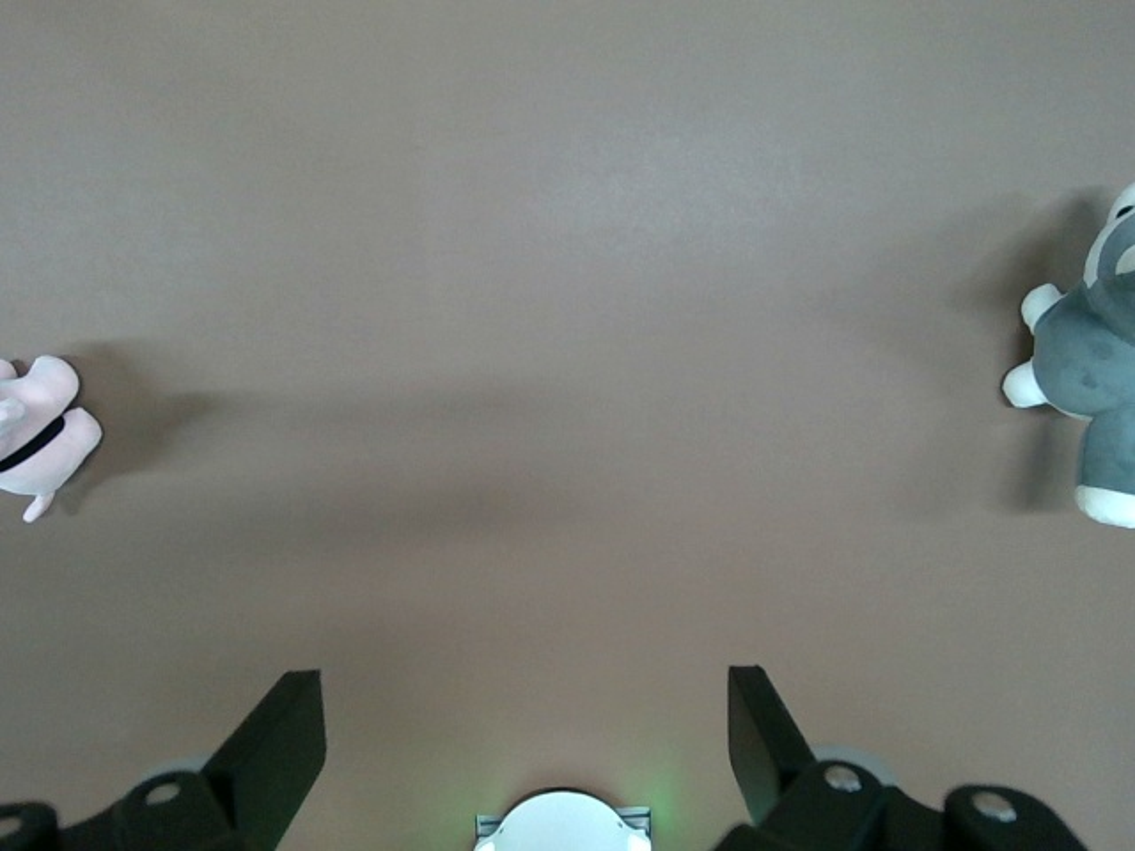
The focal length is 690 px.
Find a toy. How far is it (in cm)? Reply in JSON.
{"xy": [48, 438], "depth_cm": 57.6}
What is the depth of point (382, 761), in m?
0.715
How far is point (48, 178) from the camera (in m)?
0.579
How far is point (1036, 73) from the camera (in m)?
0.575
